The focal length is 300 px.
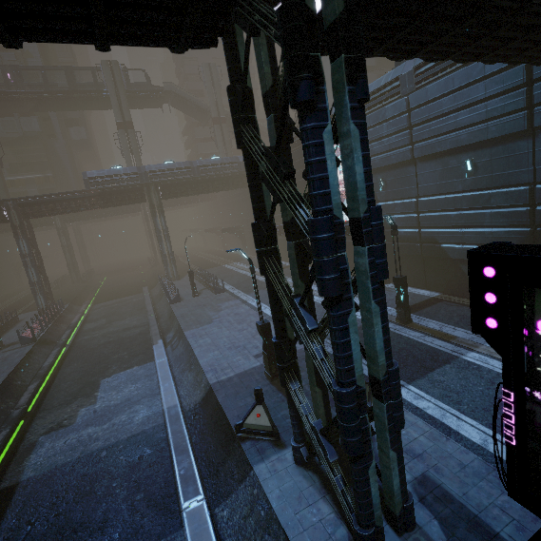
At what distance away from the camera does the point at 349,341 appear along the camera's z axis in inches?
206

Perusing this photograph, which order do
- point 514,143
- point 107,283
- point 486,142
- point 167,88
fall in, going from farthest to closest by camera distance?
1. point 107,283
2. point 167,88
3. point 486,142
4. point 514,143

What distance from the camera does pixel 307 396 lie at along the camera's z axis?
37.3ft

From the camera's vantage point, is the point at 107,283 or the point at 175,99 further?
the point at 107,283

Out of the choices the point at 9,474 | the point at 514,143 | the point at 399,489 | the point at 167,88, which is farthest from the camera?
the point at 167,88

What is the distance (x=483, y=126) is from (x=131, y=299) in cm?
3721

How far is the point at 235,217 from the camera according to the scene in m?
51.9

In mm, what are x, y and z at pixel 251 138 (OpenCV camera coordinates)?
(-412, -2848, 6454)

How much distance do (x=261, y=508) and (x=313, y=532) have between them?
1.63 m

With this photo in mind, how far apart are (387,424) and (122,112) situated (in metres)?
49.6

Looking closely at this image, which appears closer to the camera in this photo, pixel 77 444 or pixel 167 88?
pixel 77 444

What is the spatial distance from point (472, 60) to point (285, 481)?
12853mm

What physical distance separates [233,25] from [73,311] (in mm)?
36815

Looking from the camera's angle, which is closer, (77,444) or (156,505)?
(156,505)

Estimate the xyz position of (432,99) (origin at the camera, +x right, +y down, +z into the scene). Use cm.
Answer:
(874, -927, 1618)

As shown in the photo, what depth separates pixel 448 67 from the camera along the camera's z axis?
50.6 ft

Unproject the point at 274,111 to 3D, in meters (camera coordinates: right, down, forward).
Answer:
(0.08, -3.67, 6.90)

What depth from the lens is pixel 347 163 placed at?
197 inches

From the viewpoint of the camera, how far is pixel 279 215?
36144 millimetres

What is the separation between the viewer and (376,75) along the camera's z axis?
129 feet

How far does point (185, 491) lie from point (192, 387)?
20.4ft

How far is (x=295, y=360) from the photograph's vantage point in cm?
793

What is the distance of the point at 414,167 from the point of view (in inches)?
727
